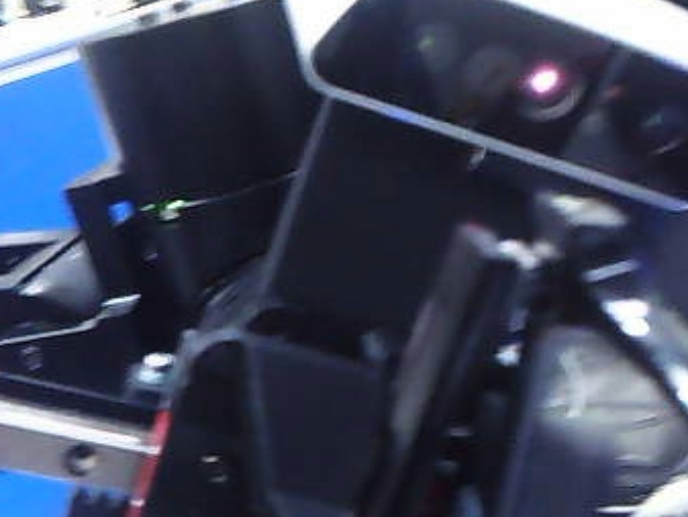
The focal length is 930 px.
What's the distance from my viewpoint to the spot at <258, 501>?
13.9 cm
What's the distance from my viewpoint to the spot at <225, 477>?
15.1 cm
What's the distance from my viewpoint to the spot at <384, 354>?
16.3 cm
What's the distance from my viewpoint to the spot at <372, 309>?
16.6 cm
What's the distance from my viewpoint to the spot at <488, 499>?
15.0 cm
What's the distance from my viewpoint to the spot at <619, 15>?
14.2 cm
